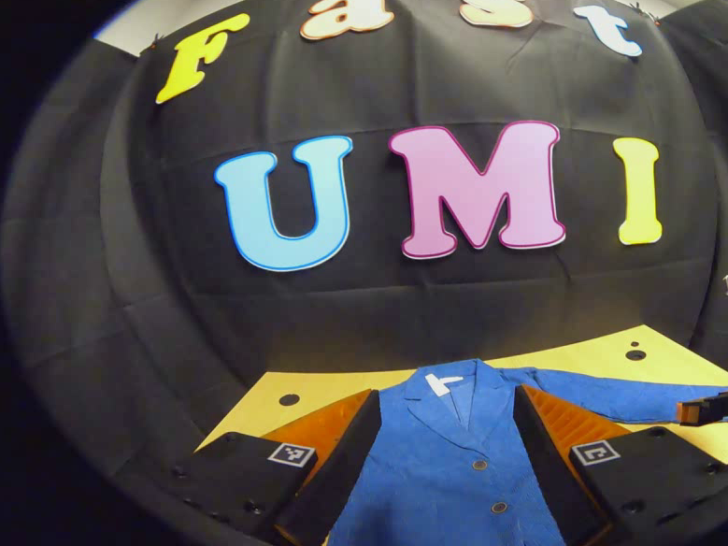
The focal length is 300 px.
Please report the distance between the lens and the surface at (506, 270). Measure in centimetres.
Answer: 60.7 cm.
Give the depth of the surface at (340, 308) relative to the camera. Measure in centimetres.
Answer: 73.6 cm.
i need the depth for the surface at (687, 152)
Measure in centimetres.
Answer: 37.0 cm.
